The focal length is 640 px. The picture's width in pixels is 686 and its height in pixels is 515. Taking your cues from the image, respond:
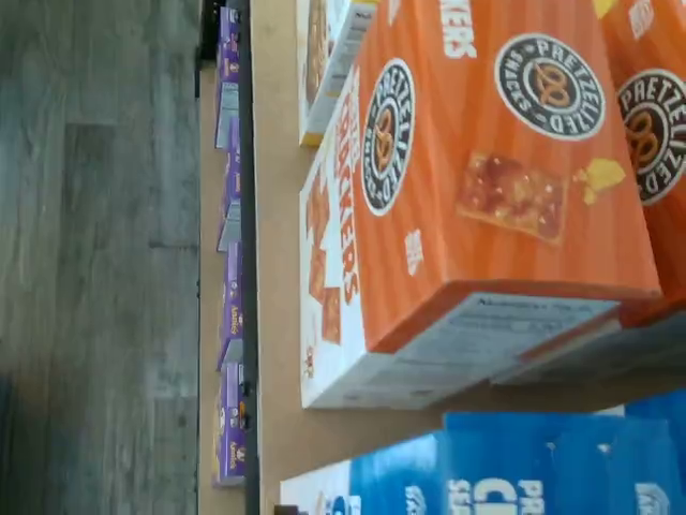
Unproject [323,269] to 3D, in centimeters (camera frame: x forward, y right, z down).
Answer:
(32.4, -1.5, 0.0)

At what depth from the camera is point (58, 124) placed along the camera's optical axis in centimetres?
116.7

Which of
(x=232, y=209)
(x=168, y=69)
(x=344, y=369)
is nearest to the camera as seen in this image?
(x=344, y=369)

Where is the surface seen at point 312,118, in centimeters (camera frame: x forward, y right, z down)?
(40.1, -2.5, -9.3)

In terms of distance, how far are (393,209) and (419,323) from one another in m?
0.040

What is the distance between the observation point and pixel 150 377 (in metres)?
1.047

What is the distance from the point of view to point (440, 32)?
0.696 feet

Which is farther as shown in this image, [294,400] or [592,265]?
[294,400]

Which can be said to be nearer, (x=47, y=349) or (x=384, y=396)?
(x=384, y=396)

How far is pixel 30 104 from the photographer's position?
45.95 inches

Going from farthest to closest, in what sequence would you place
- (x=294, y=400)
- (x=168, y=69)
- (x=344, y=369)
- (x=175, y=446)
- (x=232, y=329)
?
(x=168, y=69) → (x=175, y=446) → (x=232, y=329) → (x=294, y=400) → (x=344, y=369)

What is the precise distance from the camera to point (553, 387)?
398 millimetres

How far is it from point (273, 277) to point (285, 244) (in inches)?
0.93

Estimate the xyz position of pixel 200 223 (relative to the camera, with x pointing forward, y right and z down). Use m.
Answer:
(1.110, -0.259, -0.078)

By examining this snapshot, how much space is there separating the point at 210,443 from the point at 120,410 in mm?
167

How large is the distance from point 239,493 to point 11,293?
0.484 metres

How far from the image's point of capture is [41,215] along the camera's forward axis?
109.7cm

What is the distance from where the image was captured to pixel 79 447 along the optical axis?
981 millimetres

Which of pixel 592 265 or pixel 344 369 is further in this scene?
pixel 344 369

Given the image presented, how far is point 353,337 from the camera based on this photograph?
268 mm

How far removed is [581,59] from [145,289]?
3.217 ft

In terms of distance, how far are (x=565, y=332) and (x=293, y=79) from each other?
11.45 inches

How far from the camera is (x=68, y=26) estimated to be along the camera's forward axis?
125.0 centimetres
